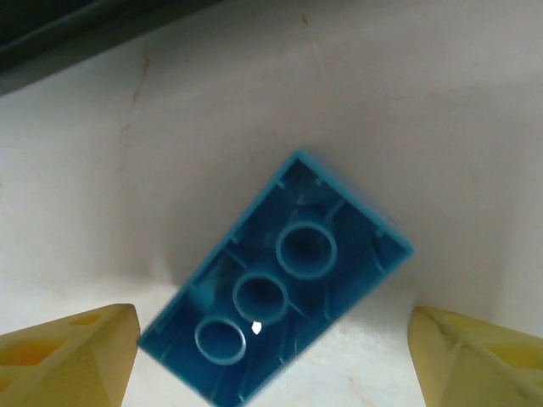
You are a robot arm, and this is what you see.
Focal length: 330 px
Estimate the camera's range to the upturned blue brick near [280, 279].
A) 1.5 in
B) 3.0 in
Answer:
B)
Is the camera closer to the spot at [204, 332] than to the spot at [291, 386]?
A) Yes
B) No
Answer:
A)
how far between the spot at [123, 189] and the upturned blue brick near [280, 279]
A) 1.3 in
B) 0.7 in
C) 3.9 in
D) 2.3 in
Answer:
D)
